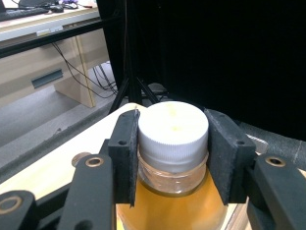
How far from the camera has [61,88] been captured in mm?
1987

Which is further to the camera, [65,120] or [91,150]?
[65,120]

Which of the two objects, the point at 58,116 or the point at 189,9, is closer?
the point at 189,9

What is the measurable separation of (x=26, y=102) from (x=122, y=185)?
2.207 meters

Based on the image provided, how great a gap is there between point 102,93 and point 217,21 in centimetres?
112.8

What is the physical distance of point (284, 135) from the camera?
1.200m

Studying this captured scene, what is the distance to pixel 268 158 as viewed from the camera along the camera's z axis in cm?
6.8

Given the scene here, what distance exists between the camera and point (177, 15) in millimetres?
1295

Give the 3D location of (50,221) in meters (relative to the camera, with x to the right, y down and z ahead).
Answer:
(-0.029, 0.030, 0.059)

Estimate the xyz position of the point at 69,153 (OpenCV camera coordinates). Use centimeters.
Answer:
(-20.0, 9.4, 51.0)

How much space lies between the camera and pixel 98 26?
124.3 centimetres

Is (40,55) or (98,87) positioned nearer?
(40,55)

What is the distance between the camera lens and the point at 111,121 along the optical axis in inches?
23.92

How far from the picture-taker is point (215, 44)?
122.3 centimetres

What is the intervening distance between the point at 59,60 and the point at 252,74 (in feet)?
4.034

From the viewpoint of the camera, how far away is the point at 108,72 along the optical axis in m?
1.889

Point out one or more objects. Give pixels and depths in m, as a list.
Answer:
- white ribbed cap [173,128]: 0.085 m

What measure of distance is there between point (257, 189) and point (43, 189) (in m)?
0.463
